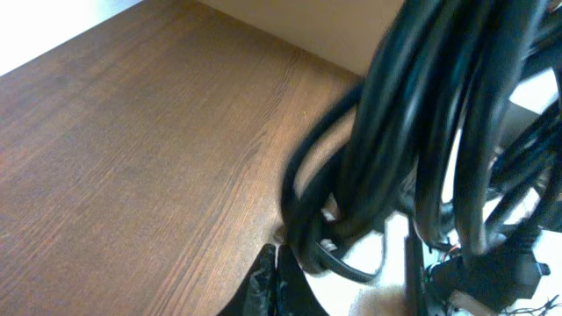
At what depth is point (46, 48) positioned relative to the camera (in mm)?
506

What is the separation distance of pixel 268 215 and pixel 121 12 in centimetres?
58.2

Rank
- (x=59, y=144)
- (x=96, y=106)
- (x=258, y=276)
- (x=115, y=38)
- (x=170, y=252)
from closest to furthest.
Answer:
1. (x=258, y=276)
2. (x=170, y=252)
3. (x=59, y=144)
4. (x=96, y=106)
5. (x=115, y=38)

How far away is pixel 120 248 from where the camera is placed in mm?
354

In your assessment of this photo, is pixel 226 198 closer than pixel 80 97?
Yes

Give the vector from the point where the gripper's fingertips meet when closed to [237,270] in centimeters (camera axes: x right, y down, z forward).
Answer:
(-5.8, 11.7, 28.8)

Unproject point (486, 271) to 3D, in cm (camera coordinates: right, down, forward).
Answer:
(24.5, 13.5, 33.7)

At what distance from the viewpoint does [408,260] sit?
1.584 ft

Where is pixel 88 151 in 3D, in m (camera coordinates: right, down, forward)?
(-0.287, -0.011, 0.420)

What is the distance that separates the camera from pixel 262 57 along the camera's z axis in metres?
0.717

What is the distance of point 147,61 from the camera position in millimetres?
577

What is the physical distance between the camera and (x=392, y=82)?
75 millimetres

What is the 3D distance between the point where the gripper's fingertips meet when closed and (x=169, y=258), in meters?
0.321

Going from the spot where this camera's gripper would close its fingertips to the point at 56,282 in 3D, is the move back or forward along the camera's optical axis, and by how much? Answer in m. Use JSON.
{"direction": "forward", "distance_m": 0.219}

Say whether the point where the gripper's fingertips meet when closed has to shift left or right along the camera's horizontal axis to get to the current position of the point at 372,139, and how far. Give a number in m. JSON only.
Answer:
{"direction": "right", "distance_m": 0.027}

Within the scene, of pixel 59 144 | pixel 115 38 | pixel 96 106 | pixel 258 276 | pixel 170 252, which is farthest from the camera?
pixel 115 38

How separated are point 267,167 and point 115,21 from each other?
1.576 ft

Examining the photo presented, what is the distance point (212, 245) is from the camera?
394 mm

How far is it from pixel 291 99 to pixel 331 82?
0.538ft

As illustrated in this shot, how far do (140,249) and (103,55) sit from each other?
402 mm

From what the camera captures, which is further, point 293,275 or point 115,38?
point 115,38

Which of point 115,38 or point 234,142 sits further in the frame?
point 115,38

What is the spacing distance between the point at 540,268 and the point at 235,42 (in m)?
0.709

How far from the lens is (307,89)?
2.274ft

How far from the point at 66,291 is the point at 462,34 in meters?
0.413

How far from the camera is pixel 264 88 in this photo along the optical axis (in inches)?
25.40

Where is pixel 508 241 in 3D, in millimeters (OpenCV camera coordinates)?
(271, 99, 336)
